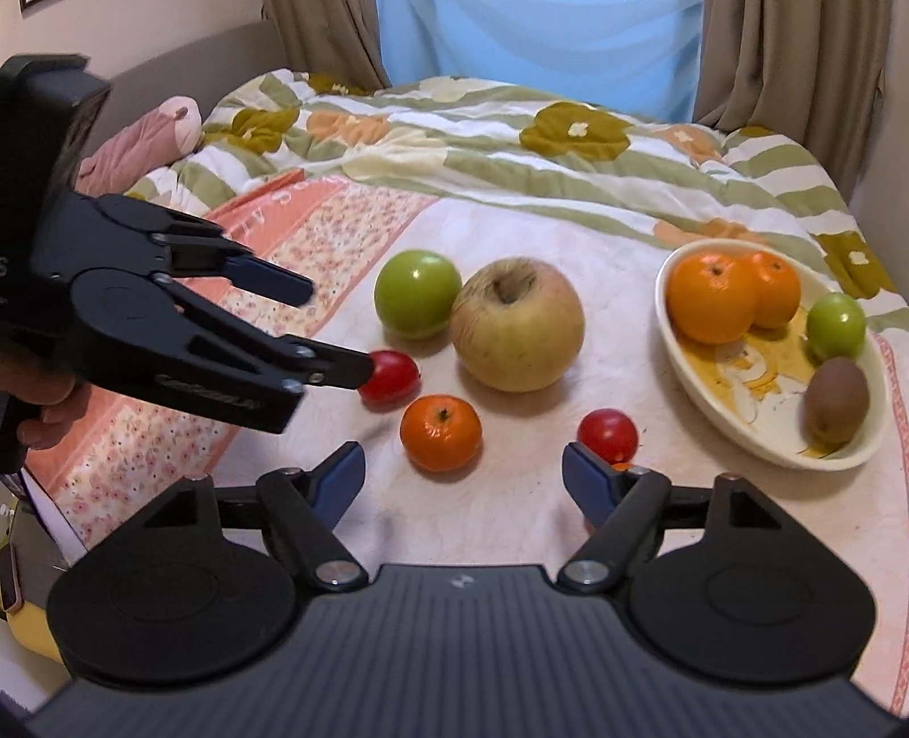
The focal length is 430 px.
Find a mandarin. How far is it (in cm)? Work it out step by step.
Pixel: (440, 432)
Edge pixels: (400, 437), (482, 431)
Apparent size = √((482 − 400)² + (437 − 431)²) = 82 px
Real size ≈ 4.0 cm
Depth = focal length × real size ÷ apparent size = 430 × 4.0 ÷ 82 = 21.0 cm
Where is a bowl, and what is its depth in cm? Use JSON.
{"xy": [738, 423], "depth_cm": 17.7}
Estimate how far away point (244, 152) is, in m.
0.865
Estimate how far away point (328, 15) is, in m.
1.122
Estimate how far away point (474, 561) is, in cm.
17.9
